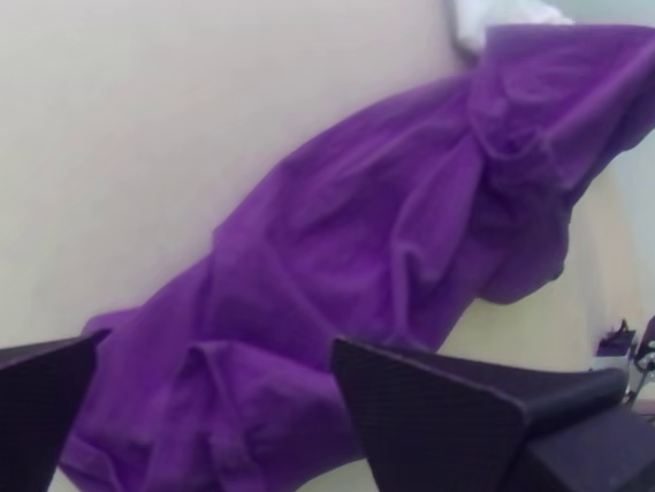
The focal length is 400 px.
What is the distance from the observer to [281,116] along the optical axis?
0.881ft

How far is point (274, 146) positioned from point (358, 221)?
7.8 cm

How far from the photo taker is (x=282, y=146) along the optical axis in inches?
10.41

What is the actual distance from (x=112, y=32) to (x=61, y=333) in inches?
8.26

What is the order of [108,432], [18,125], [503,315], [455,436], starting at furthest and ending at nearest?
[503,315], [18,125], [108,432], [455,436]

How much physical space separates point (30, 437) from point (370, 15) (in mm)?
394

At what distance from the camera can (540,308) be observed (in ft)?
1.241

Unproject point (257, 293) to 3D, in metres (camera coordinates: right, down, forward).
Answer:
(-0.033, 0.023, 0.188)

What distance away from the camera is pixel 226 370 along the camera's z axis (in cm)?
16.8

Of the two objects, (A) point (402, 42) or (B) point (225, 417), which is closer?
(B) point (225, 417)

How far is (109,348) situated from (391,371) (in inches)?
5.84

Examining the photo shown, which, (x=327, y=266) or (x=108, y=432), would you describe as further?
(x=327, y=266)

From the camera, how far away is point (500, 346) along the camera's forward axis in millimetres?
337

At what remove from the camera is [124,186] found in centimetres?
21.2

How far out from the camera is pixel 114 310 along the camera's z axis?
0.195 m

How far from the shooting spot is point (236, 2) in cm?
27.2

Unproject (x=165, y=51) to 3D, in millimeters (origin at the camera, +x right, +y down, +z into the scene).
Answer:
(-106, -139, 238)

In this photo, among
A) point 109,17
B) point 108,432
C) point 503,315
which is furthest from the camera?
point 503,315

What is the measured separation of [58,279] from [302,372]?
0.477 ft

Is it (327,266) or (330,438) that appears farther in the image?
(327,266)

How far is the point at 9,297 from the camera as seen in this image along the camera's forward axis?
0.558 feet

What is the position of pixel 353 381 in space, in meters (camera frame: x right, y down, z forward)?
(0.008, 0.034, 0.099)

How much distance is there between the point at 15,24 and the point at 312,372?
1.006ft
